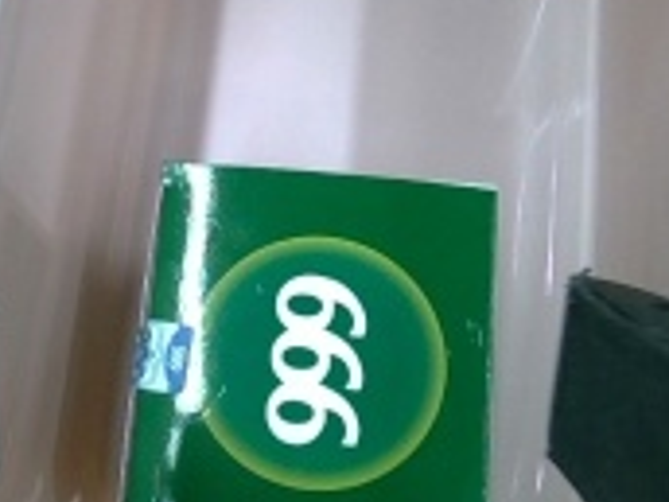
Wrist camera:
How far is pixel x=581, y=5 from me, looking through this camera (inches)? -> Roughly 12.3 inches.
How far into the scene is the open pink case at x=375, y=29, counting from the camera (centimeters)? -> Approximately 30.1 centimeters.
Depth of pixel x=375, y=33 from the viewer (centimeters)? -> Depth: 30.1 centimeters.
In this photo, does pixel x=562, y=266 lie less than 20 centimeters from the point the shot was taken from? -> nope
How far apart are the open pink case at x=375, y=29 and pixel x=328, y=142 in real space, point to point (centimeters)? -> I'd say 4.6 centimeters.
